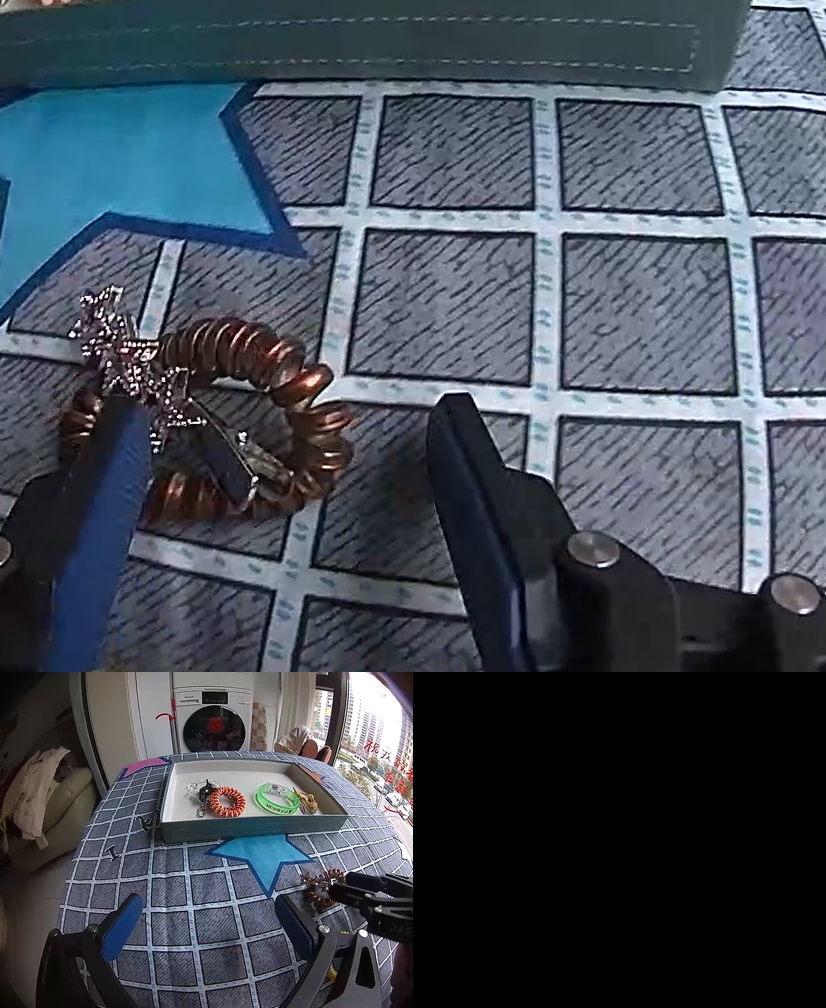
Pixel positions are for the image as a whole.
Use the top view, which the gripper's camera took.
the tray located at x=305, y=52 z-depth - 17 centimeters.
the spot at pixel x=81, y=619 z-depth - 7 centimeters.
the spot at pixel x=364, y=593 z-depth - 13 centimeters.
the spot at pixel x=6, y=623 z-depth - 6 centimeters.
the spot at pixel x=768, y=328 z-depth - 14 centimeters.
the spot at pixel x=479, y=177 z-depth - 16 centimeters.
